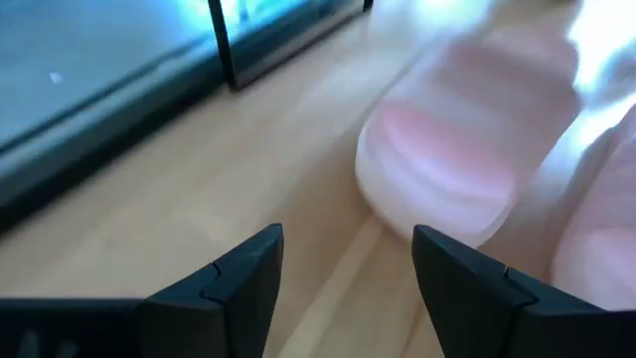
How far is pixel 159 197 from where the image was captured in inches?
7.18

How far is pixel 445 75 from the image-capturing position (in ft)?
0.614

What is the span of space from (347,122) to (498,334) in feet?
0.614

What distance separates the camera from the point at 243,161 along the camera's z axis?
0.670 ft

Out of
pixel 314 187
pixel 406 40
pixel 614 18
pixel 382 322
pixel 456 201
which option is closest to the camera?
pixel 382 322

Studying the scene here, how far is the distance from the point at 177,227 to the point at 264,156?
0.223 ft

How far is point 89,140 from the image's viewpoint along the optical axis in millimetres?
188

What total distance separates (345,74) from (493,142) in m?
0.144

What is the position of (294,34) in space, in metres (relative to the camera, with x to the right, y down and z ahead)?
(-0.024, -0.134, 0.290)

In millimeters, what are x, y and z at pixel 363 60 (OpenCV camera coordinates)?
(38, -110, 288)

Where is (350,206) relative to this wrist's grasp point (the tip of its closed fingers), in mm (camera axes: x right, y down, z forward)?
(7, -5, 80)

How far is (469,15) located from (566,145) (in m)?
0.205

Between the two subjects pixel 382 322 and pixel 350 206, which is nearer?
pixel 382 322

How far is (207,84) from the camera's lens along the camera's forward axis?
0.765 ft

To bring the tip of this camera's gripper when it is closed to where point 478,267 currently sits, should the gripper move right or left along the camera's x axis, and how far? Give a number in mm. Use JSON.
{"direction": "right", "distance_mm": 26}

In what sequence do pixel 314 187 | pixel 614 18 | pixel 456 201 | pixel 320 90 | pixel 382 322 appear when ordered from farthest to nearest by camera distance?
1. pixel 614 18
2. pixel 320 90
3. pixel 314 187
4. pixel 456 201
5. pixel 382 322

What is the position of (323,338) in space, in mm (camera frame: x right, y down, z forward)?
(1, 70, 145)

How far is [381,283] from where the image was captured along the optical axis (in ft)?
0.533

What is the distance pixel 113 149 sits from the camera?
19.3 centimetres

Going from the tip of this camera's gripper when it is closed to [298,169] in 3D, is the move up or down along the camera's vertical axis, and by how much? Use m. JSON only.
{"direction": "up", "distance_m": 0.027}

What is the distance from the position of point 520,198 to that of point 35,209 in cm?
28.2

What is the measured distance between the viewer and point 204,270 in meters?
0.070

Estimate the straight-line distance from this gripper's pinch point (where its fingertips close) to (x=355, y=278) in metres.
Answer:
0.061

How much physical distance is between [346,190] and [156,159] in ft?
0.392

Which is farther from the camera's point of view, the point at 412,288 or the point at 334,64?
the point at 334,64

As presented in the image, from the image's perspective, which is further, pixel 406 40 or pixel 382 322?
pixel 406 40

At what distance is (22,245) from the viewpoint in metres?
0.158
